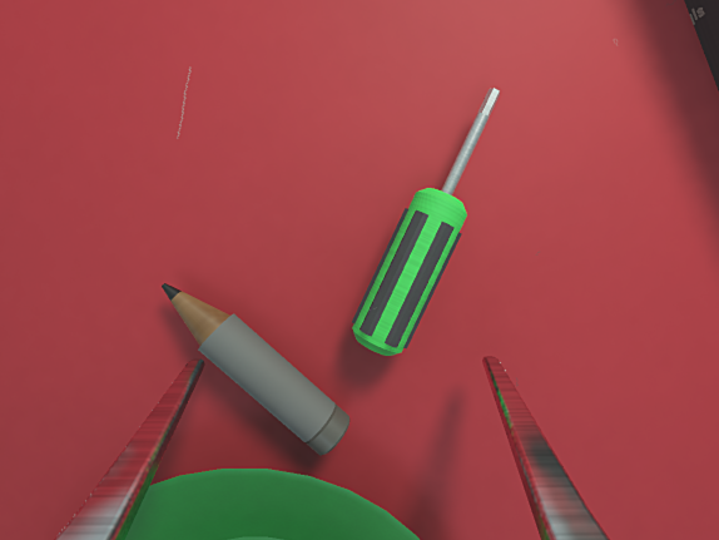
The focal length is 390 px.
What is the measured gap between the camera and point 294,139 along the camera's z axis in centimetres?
15.5

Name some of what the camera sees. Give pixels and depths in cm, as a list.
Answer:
- screwdriver (416, 256): 13.8 cm
- marker (262, 372): 14.4 cm

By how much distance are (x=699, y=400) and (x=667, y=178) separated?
9.6 cm

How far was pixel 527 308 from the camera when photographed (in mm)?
162

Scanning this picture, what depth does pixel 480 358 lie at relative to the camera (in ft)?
0.535

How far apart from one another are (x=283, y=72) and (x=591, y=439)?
0.649ft

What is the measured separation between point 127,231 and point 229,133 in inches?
2.19

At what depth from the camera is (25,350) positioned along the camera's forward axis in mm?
159

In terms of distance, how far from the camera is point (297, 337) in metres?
0.161

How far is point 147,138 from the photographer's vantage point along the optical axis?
154 mm

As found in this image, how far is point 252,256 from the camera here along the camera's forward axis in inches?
6.23

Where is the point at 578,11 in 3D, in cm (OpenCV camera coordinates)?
(8.7, -10.2, 15.3)

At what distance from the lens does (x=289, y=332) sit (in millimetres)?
161

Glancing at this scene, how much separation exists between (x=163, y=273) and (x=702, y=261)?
222 mm

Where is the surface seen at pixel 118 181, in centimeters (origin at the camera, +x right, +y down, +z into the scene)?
(-9.3, -3.4, 15.5)
